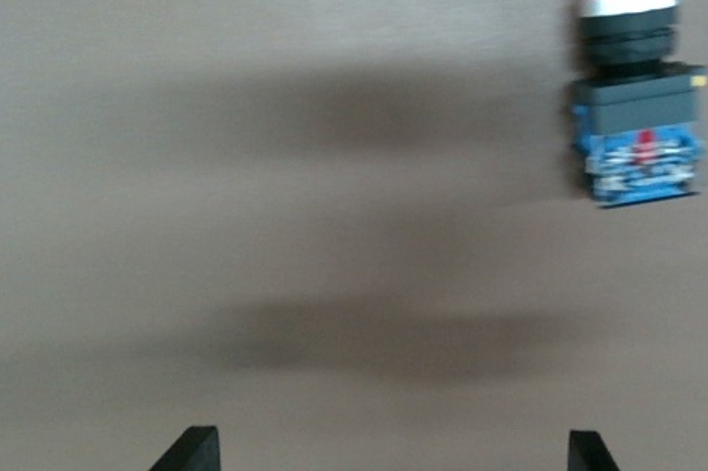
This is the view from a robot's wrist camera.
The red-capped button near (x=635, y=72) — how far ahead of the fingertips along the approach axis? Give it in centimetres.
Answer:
3.3
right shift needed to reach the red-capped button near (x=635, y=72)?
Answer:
Yes.
